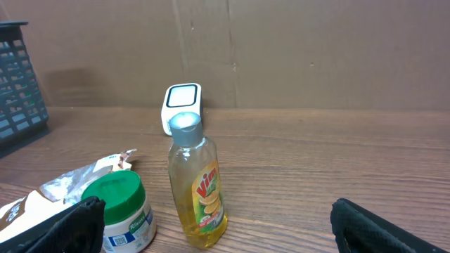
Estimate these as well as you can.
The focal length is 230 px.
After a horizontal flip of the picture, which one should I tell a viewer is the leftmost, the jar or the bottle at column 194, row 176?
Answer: the bottle
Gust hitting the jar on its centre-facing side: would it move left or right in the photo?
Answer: left
